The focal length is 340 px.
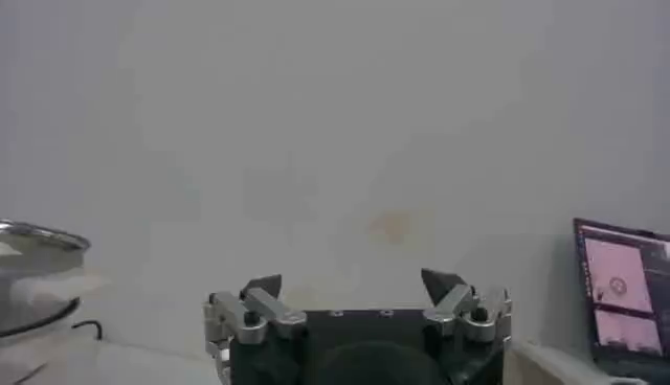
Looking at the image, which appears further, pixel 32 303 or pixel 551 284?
pixel 551 284

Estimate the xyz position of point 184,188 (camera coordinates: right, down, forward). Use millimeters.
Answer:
(-302, -17, 674)

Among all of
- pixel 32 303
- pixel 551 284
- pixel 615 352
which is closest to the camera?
pixel 32 303

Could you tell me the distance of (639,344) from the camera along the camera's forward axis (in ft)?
1.825

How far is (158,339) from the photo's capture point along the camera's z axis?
2.150 feet

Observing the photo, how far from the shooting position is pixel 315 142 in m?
0.673

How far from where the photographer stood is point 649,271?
61.3cm

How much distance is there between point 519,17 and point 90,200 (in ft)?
3.046

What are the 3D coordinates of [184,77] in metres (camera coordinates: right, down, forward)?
(-0.309, -0.242, 0.687)

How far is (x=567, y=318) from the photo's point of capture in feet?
2.140

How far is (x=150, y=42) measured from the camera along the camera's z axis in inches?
27.27

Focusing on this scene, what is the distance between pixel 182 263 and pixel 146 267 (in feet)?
0.240

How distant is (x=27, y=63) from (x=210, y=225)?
51.1cm

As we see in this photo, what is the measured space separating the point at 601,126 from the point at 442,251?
1.322ft

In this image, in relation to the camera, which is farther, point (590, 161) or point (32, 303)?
point (590, 161)

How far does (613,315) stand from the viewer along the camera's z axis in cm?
57.6

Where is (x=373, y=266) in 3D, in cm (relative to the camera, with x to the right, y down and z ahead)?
(6.9, 13.3, 66.1)

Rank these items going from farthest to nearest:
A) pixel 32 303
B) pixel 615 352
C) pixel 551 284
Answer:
pixel 551 284
pixel 615 352
pixel 32 303

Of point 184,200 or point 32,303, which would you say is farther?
point 184,200

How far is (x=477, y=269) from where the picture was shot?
659 mm

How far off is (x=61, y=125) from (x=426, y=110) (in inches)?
29.04

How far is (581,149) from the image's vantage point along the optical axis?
2.184 ft

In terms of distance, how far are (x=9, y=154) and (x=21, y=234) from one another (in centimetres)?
33.7
